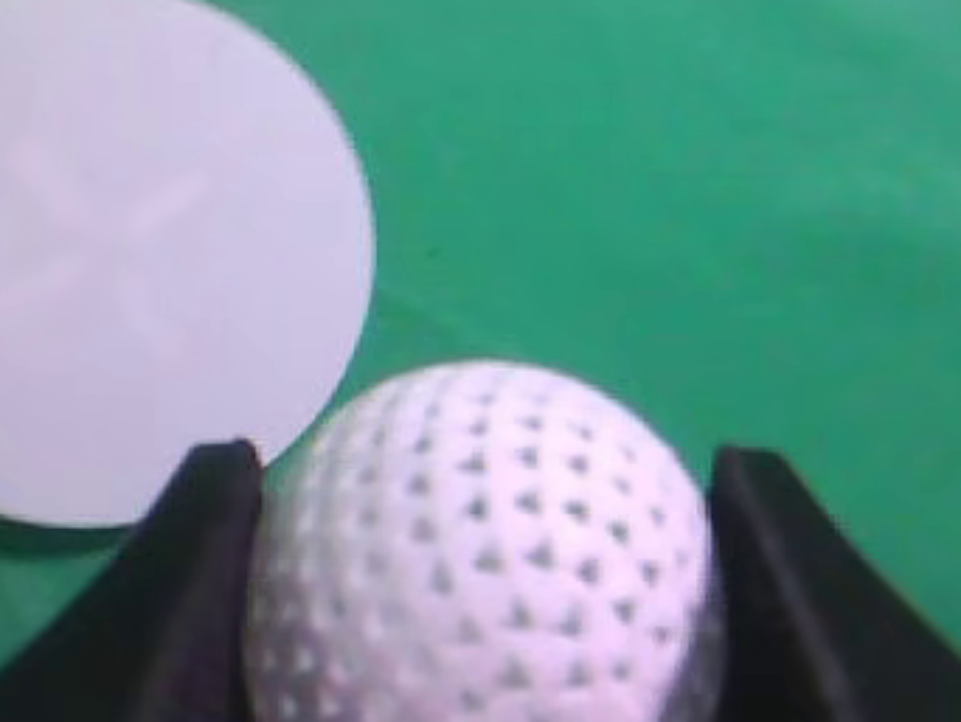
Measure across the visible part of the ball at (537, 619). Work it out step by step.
True size ~ 3.5 cm
Edge pixels: (251, 619), (715, 619)
Size in the image = 715 - 251 = 464 px
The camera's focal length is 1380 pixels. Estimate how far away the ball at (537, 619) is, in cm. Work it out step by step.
Depth = focal length * true size / size in the image = 1380 * 3.5 / 464 = 10.4 cm
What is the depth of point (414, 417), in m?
0.109
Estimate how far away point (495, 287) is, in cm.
30.8
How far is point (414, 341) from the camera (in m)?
0.307
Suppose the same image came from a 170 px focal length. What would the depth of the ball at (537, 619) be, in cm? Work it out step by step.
Depth = focal length * true size / size in the image = 170 * 3.5 / 464 = 1.3 cm
